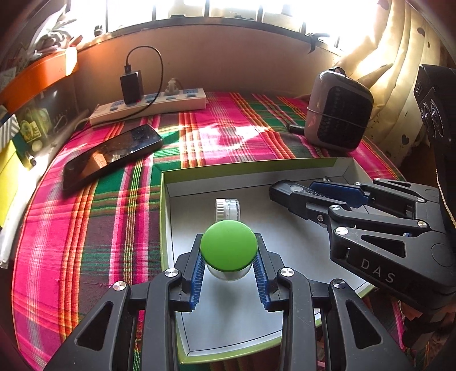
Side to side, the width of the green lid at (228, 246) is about 3.3cm.
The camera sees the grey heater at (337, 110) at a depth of 20.8cm.
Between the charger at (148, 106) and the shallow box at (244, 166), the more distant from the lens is the charger.
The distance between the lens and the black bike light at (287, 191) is 15.2cm.
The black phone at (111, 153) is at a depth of 19.9cm.
